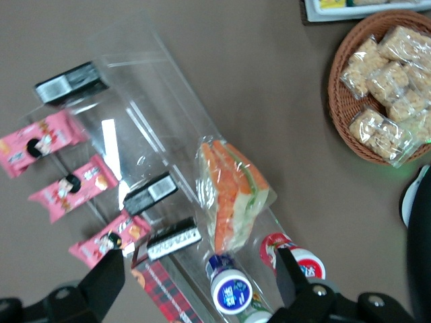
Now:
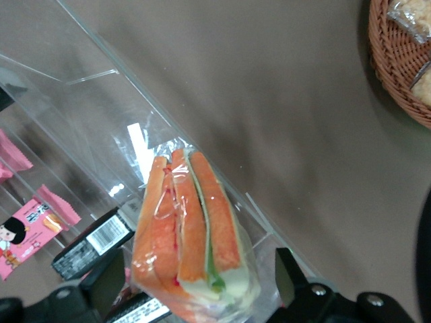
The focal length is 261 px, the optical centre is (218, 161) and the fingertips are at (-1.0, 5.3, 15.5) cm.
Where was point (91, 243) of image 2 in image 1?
[150, 192]
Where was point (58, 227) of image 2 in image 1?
[103, 186]
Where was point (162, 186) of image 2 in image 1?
[214, 158]
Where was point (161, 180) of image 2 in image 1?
[212, 156]
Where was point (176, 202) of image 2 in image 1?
[226, 166]
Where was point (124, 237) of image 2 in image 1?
[171, 191]
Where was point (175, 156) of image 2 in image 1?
[215, 144]
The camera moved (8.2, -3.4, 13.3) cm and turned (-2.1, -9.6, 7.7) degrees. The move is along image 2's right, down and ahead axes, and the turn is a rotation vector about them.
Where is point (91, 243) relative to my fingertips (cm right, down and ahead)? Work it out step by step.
Same point in image 1: (150, 192)
Lens distortion: small
Without the rotation = (150, 192) rotated by (2.1, 9.6, -7.7) degrees = (199, 187)
Parallax in x = 199 - 91 = 108 px
Pixels from centre = 199 - 218 = -19 px
Depth = (focal length * move right - pixels from centre * move ahead) / parallax = (261 * 8.2 - (-19) * 13.3) / 108 = (2140.2 - (-252.7)) / 108 = 2392.9 / 108 = 22.2 cm
Right of the camera ≈ -10.9 cm
Down from the camera ≈ 7.1 cm
From the fingertips = (right, down, depth) - fingertips = (-10.9, 7.1, 22.2) - (-1.0, 5.3, 15.5) = (-9.9, 1.8, 6.7) cm
Would closing now pinch that exact spot? no
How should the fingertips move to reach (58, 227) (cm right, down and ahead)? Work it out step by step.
Same point in image 1: (103, 186)
Lens distortion: small
Without the rotation = (103, 186) rotated by (2.1, 9.6, -7.7) degrees = (156, 187)
Parallax in x = 156 - 58 = 98 px
Pixels from centre = 156 - 218 = -62 px
Depth = (focal length * move right - pixels from centre * move ahead) / parallax = (261 * 8.2 - (-62) * 13.3) / 98 = (2140.2 - (-824.6)) / 98 = 2964.8 / 98 = 30.3 cm
Right of the camera ≈ -18.9 cm
Down from the camera ≈ 7.8 cm
From the fingertips = (right, down, depth) - fingertips = (-18.9, 7.8, 30.3) - (-1.0, 5.3, 15.5) = (-17.9, 2.5, 14.8) cm
Would closing now pinch that exact spot? no
